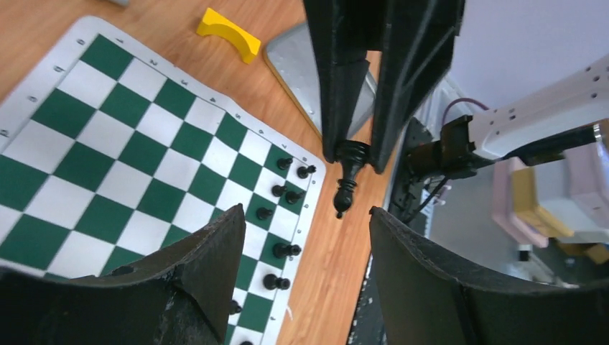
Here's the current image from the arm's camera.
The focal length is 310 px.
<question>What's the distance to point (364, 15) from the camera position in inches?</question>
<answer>Approximately 6.4 inches.</answer>
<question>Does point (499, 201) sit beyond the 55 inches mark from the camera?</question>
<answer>no</answer>
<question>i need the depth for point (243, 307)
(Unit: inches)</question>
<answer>Depth: 13.8 inches.</answer>
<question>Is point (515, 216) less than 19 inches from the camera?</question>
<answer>no</answer>
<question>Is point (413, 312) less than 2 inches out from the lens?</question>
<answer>no</answer>
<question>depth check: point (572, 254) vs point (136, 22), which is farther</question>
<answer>Probably point (572, 254).</answer>
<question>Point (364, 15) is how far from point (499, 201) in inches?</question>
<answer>That's roughly 29.2 inches.</answer>
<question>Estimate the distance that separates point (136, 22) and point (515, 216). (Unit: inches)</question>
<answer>I get 31.8 inches.</answer>
